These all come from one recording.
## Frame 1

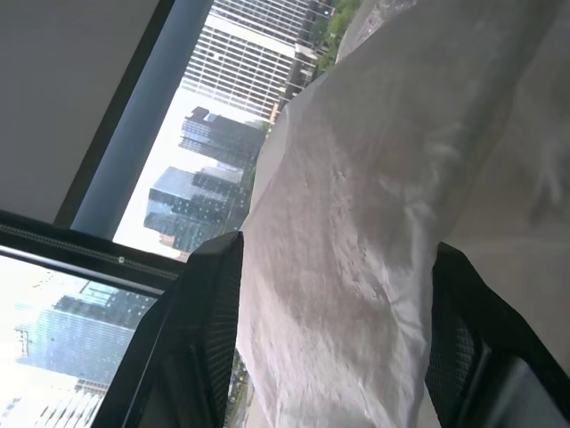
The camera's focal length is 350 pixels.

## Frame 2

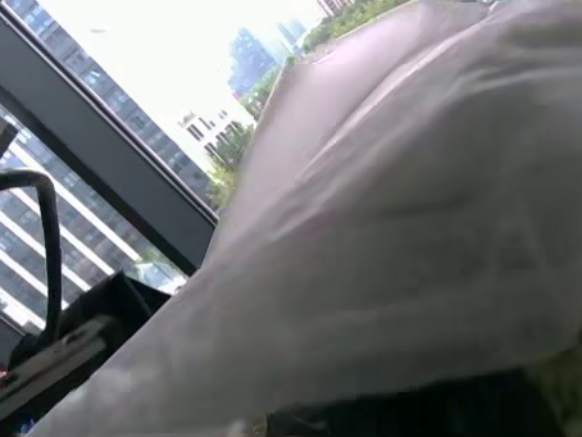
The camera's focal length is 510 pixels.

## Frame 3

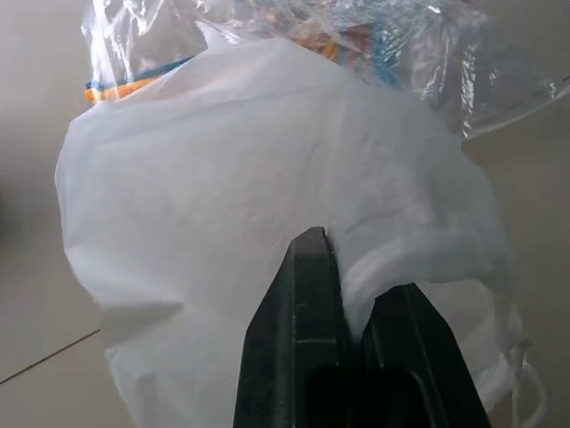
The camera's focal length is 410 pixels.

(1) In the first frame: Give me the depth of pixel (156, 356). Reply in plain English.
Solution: Seen from the camera, pixel (156, 356) lies at a depth of 0.062 meters.
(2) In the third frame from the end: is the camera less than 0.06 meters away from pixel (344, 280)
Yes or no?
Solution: no
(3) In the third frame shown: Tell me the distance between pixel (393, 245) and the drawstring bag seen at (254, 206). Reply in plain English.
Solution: The distance from pixel (393, 245) to the drawstring bag seen at (254, 206) is 0.060 meters.
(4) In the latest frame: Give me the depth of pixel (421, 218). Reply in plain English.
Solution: Pixel (421, 218) appears at a camera distance of 0.069 meters.
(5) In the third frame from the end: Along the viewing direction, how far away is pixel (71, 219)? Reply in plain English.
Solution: Seen from the camera, pixel (71, 219) lies at a depth of 0.678 meters.
